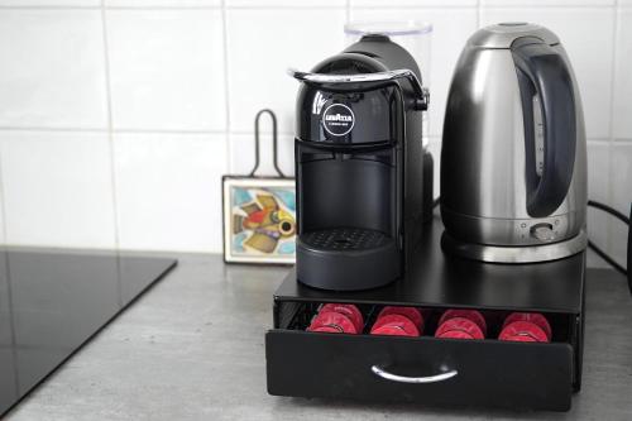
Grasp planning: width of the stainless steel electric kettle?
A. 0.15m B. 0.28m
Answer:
A.
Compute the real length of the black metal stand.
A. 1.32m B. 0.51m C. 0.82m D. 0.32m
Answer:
D.
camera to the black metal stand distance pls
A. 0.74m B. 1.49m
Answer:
B.
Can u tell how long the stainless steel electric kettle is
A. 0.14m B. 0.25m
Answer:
B.
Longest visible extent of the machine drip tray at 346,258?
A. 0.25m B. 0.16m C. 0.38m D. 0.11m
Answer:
D.
